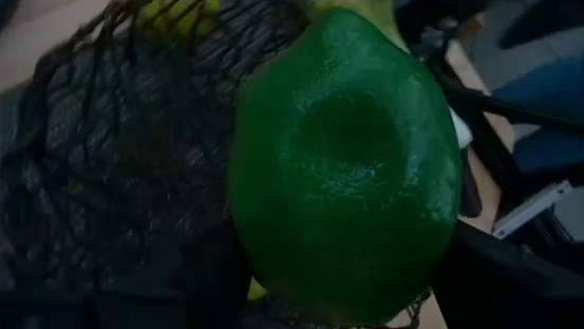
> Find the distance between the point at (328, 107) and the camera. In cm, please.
That's 7.5 centimetres.
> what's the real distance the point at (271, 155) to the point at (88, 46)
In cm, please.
Close to 17.9 centimetres.
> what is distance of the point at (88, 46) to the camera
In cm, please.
I'd estimate 20.1 centimetres.
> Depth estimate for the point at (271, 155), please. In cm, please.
About 7.8 centimetres.
